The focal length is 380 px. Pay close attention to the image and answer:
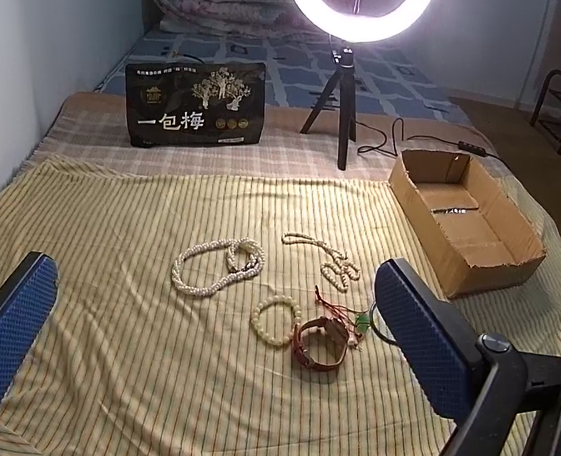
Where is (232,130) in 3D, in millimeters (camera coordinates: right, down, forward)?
(-81, -168, 643)

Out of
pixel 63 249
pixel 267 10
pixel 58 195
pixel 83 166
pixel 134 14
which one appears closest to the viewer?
pixel 63 249

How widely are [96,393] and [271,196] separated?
36.4cm

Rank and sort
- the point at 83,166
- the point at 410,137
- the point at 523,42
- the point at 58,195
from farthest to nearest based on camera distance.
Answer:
the point at 523,42, the point at 410,137, the point at 83,166, the point at 58,195

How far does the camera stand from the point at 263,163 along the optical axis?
634mm

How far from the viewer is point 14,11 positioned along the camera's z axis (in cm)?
40.4

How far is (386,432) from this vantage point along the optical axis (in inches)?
13.13

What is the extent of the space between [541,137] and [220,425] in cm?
219.7

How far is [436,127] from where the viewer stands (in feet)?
2.77

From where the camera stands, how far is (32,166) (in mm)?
501

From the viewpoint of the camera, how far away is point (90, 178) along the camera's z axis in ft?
1.71

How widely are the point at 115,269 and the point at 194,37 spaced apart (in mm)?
1021

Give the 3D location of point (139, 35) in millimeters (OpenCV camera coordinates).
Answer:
(-469, -649, 1123)

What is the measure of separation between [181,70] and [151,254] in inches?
11.99

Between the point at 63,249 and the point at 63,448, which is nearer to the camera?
the point at 63,448

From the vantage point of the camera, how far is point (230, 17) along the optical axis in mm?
1167

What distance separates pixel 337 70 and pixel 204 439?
57.0 cm

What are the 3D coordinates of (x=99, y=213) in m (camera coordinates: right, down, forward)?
(-0.240, -0.014, 0.474)

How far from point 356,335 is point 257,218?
8.48 inches

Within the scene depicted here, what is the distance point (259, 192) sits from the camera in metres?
0.57

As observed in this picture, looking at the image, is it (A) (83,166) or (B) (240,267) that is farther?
(A) (83,166)

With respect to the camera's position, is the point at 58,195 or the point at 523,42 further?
the point at 523,42

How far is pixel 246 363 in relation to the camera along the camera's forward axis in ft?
1.23
